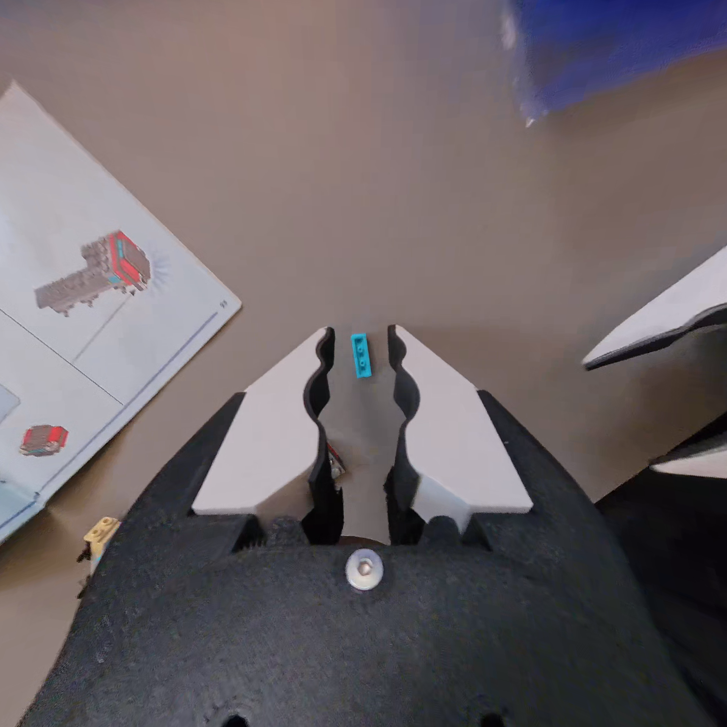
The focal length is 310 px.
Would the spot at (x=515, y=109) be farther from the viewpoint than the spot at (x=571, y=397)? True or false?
false

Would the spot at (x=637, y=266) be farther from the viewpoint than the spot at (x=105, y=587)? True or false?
true

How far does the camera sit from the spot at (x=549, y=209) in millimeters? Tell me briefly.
Close to 150 millimeters.

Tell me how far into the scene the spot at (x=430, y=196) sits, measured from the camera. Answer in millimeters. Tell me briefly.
About 147 millimeters.

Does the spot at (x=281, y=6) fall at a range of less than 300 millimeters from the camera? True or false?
true

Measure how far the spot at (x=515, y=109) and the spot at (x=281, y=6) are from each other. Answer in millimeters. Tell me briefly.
Around 107 millimeters.

